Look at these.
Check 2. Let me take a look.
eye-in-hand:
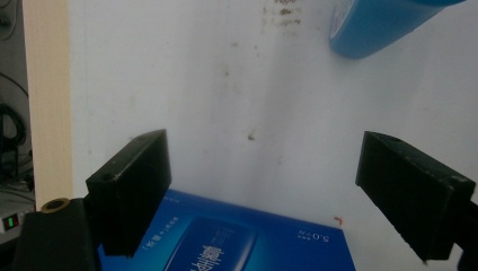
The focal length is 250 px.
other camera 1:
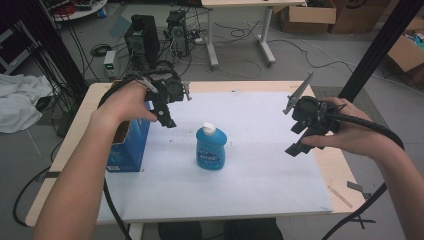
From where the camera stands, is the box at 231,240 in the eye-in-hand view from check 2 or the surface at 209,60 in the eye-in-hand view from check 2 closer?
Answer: box at 231,240 in the eye-in-hand view from check 2
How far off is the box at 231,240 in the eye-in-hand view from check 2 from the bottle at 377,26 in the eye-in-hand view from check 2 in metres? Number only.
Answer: 0.200
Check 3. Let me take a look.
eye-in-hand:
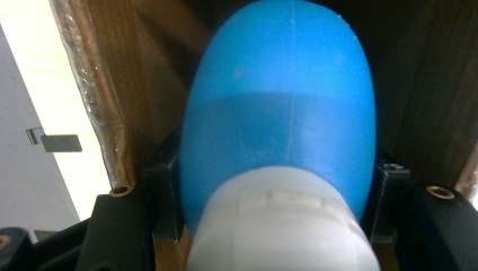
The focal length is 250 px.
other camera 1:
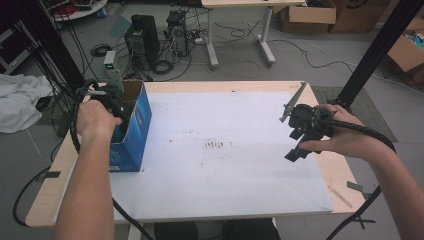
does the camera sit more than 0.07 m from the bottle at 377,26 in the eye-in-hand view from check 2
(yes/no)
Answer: yes
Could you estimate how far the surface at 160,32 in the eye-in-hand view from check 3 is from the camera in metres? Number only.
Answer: 0.095
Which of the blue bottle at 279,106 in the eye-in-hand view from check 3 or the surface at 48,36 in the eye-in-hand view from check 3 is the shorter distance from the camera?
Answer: blue bottle at 279,106 in the eye-in-hand view from check 3
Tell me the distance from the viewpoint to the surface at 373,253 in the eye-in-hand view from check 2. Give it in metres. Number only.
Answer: 0.274
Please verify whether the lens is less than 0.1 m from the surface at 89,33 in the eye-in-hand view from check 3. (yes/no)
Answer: yes
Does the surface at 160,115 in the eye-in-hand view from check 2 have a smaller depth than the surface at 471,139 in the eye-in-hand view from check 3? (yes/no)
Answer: no
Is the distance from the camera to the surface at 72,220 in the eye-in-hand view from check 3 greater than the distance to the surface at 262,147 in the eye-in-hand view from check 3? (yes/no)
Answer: yes
